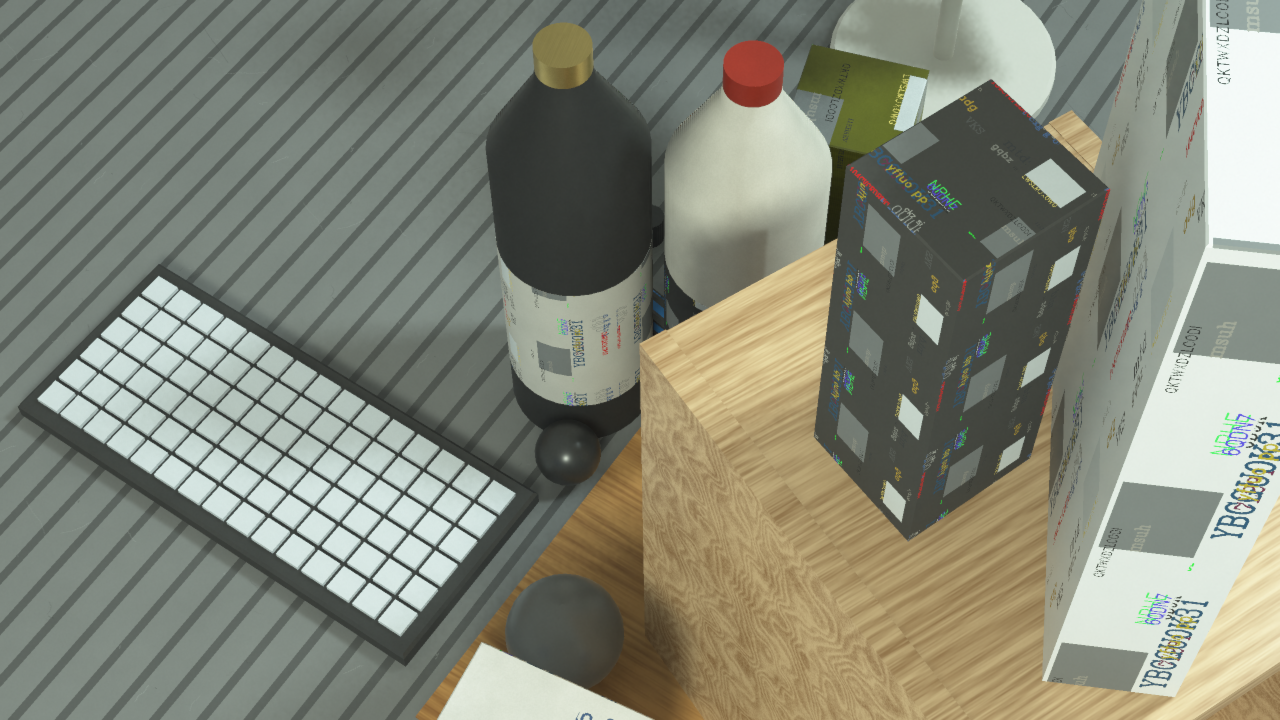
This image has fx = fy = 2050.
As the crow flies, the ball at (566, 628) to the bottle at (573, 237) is 0.21 meters.
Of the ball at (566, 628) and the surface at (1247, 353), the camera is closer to the surface at (1247, 353).
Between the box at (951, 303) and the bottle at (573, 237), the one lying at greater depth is the bottle.
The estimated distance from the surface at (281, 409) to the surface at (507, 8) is 0.36 meters.
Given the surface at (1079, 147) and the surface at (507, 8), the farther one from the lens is the surface at (507, 8).
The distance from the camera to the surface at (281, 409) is 1.25 meters.
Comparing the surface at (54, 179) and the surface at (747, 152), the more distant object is the surface at (54, 179).
